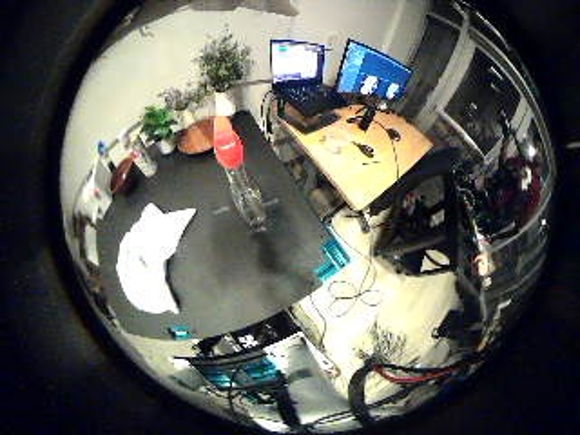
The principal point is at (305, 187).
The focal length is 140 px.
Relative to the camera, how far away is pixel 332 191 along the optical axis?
1421mm

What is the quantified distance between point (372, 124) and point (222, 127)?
99.8 centimetres

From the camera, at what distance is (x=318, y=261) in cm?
33.2

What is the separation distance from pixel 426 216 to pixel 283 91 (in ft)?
5.672

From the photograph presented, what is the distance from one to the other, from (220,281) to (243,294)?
6.8 centimetres

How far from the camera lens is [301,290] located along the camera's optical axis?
0.922 ft

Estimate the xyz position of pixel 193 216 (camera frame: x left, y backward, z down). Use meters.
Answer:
(0.352, -0.326, 0.101)

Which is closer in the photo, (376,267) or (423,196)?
(376,267)

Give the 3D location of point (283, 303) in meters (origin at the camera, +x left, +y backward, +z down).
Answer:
(0.061, -0.255, 0.290)

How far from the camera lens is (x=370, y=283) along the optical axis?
96.4 cm

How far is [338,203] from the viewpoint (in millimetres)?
1344

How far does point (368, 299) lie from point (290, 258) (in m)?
1.136

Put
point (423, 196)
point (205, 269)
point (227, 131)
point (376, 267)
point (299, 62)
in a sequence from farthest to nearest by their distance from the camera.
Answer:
point (423, 196) > point (376, 267) > point (299, 62) > point (205, 269) > point (227, 131)

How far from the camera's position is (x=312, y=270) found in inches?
12.42

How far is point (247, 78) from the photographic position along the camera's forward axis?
1.938 feet

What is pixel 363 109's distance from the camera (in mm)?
1012

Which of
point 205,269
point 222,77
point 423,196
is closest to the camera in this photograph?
point 205,269

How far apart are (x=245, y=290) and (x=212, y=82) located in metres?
0.762

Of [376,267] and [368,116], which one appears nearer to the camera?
[368,116]

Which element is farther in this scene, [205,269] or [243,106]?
[243,106]

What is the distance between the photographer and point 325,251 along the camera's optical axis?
0.361m

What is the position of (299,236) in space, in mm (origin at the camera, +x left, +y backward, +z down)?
(25, -365, 149)

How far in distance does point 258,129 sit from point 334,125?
0.427 m
